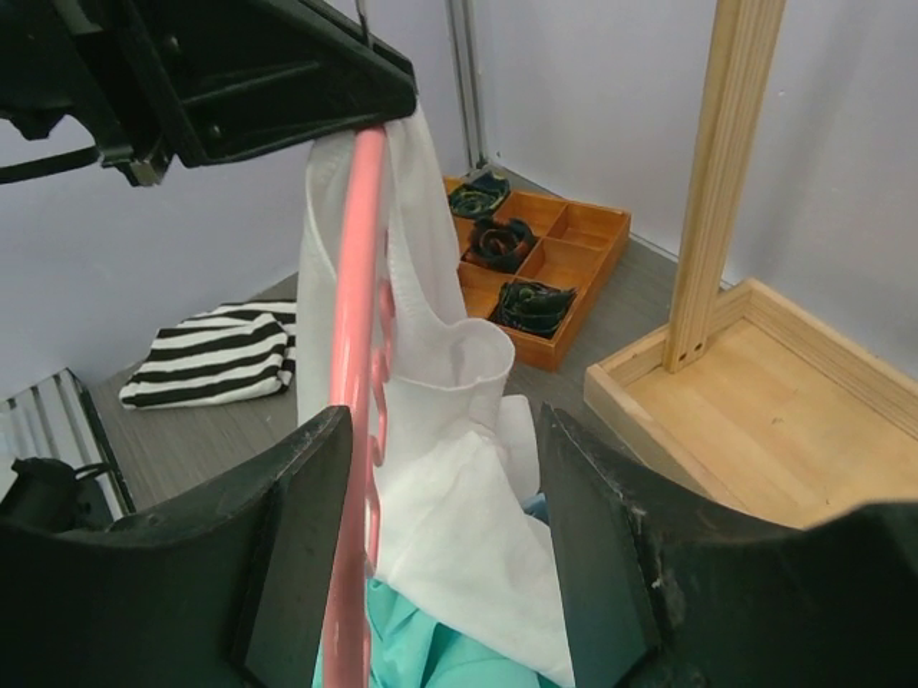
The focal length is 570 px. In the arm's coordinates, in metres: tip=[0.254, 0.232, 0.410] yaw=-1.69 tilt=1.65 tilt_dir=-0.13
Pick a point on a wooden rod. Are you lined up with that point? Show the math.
Wooden rod: pixel (748, 25)
Spot straight below the gripper: (494, 654)
Error right in the picture ≈ 0.188 m
Error up in the picture ≈ 0.300 m
Picture right, in the arm's axes = (cos(yaw), sin(yaw)) = (cos(-1.69), sin(-1.69)) = (-0.119, -0.993)
Picture up, in the arm's axes = (-sin(yaw), cos(yaw)) = (0.993, -0.119)
Move = error right × picture right + error up × picture up = 0.188 × (-0.119, -0.993) + 0.300 × (0.993, -0.119) = (0.276, -0.222) m
Target = tip + move = (0.254, 0.232) + (0.276, -0.222) = (0.530, 0.010) m
Distance to move = √(0.276² + (-0.222)²) = 0.354 m
Lined up (within 0.02 m)? 0.354 ≥ 0.02, so no
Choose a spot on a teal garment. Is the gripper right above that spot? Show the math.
Teal garment: pixel (419, 652)
Spot straight below the gripper: (494, 654)
Error right in the picture ≈ -0.043 m
Error up in the picture ≈ 0.009 m
Picture right, in the arm's axes = (cos(yaw), sin(yaw)) = (cos(-1.69), sin(-1.69)) = (-0.119, -0.993)
Picture up, in the arm's axes = (-sin(yaw), cos(yaw)) = (0.993, -0.119)
Move = error right × picture right + error up × picture up = -0.043 × (-0.119, -0.993) + 0.009 × (0.993, -0.119) = (0.014, 0.042) m
Target = tip + move = (0.254, 0.232) + (0.014, 0.042) = (0.268, 0.274) m
Distance to move = √(0.014² + 0.042²) = 0.044 m
Lined up (within 0.02 m)? 0.044 ≥ 0.02, so no
